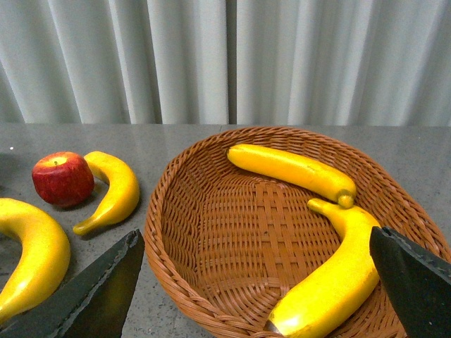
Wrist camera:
**If you're looking at the long banana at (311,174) in the image and want to look at the apple next, which way do you shift your gaze, right or left?**
Left

**To look directly at the long banana, should a person facing the camera head-on turn right or left?**
Left

**Would you need to subtract from the apple's x-coordinate to reach the centre's x?**
No

